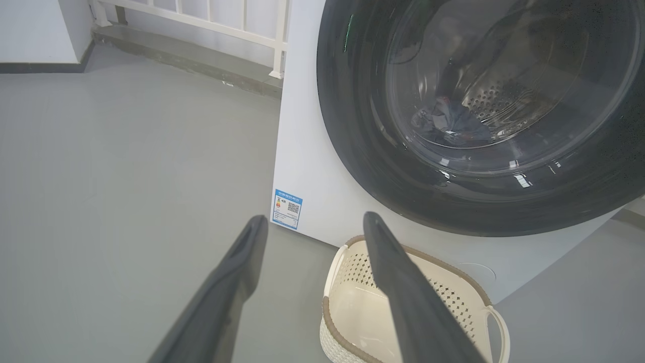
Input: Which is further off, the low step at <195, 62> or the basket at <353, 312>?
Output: The low step is farther.
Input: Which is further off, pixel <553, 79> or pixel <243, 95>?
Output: Pixel <243, 95> is farther.
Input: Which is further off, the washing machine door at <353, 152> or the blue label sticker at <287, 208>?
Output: The blue label sticker is farther.
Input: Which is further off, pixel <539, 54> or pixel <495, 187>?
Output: Pixel <495, 187> is farther.
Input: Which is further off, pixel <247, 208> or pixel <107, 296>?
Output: Pixel <247, 208> is farther.
